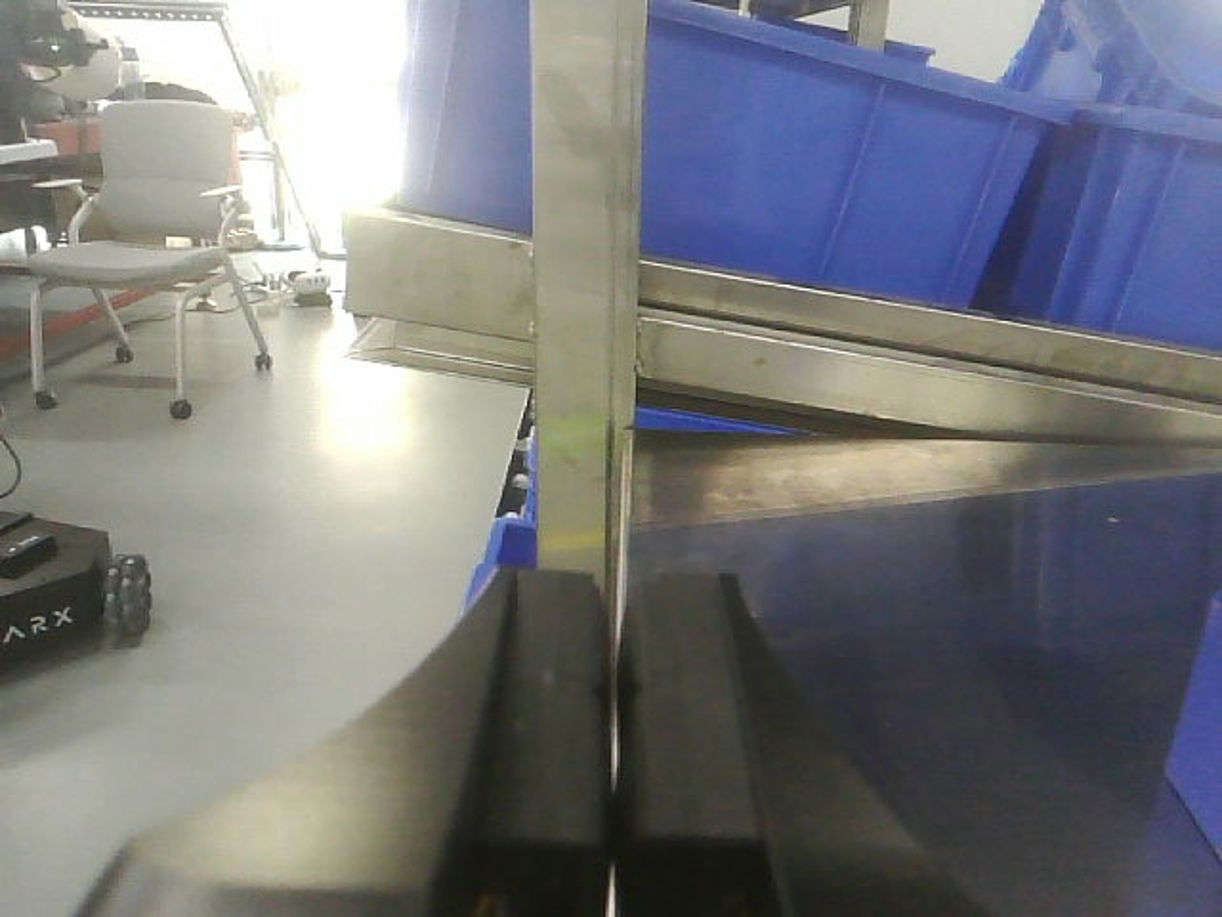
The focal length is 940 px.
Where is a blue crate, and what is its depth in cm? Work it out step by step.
Location: (1110, 247)
Edge pixels: (1099, 330), (1136, 107)
Size in pixels = √((1136 - 1099)² + (330 - 107)²) = 226 px
Physical size ≈ 14.9 cm
Distance from the camera = focal length × physical size / size in pixels = 940 × 14.9 / 226 = 62.0 cm
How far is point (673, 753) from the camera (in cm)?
8.1
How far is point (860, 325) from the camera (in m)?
0.631
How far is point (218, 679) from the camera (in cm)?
160.0
